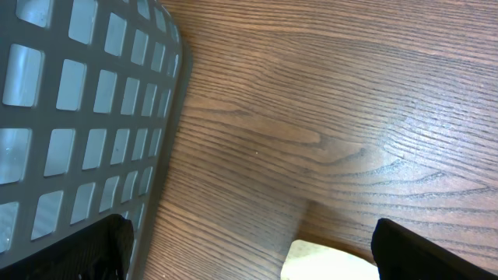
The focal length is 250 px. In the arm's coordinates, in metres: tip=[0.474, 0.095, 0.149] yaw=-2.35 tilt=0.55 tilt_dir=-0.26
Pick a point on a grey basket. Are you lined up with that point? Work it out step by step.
Grey basket: at (96, 57)
Spot straight below the gripper: (295, 179)
Error right in the picture ≈ -0.094 m
Error up in the picture ≈ 0.080 m
Picture right, in the arm's axes = (cos(yaw), sin(yaw)) = (cos(-2.35), sin(-2.35)) = (-0.703, -0.711)
Picture up, in the arm's axes = (-sin(yaw), cos(yaw)) = (0.711, -0.703)
Move = error right · picture right + error up · picture up = -0.094 · (-0.703, -0.711) + 0.080 · (0.711, -0.703) = (0.123, 0.011) m
New position = tip + move = (0.474, 0.095) + (0.123, 0.011) = (0.597, 0.106) m
Length of the move = √(0.123² + 0.011²) = 0.123 m
Lined up (within 0.02 m)? 0.123 ≥ 0.02, so no
